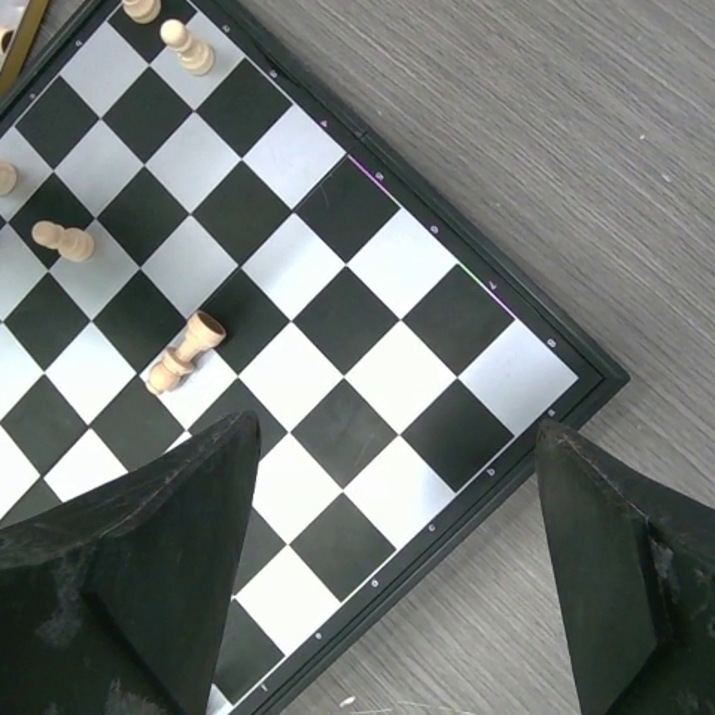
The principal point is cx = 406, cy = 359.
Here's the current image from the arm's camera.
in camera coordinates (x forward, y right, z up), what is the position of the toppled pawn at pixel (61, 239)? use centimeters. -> (29.4, -15.8, 5.5)
